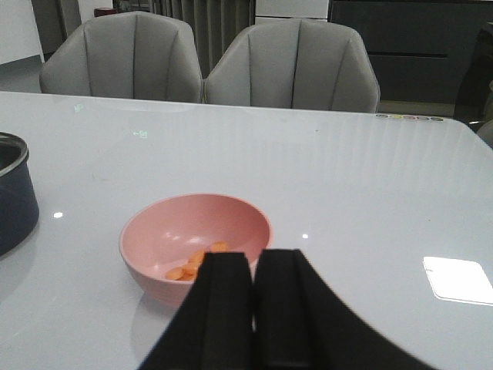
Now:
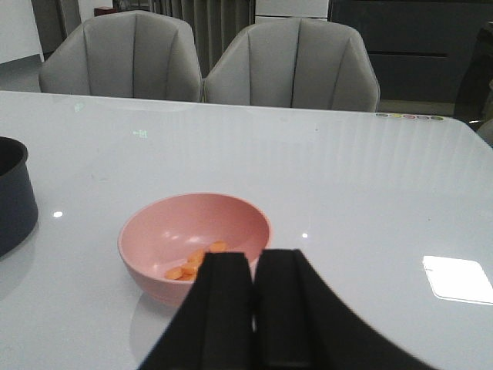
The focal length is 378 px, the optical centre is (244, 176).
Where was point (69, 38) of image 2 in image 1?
[70, 39]
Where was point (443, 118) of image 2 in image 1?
[443, 119]
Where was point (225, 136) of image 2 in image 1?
[225, 137]
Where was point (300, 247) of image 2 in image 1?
[300, 248]
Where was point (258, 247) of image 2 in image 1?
[258, 248]
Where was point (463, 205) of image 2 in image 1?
[463, 206]
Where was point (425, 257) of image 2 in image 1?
[425, 258]
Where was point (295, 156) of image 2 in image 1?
[295, 157]
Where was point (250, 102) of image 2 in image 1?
[250, 103]
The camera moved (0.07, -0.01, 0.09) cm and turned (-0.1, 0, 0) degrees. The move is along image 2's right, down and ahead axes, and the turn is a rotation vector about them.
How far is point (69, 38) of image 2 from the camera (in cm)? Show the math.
In image 1: (70, 39)
Lens distortion: small
Without the rotation = (70, 39) rotated by (0.1, 0, 0) degrees = (70, 38)
Disparity in x = 70 - 69 = 1 px, too small to triangulate
Estimated depth ≈ 113.4 cm
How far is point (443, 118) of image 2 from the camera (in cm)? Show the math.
In image 1: (443, 119)
Lens distortion: small
Without the rotation = (443, 119) rotated by (0.1, 0, 0) degrees = (443, 118)
Disparity in x = 443 - 443 = 0 px, too small to triangulate
Estimated depth ≈ 81.0 cm
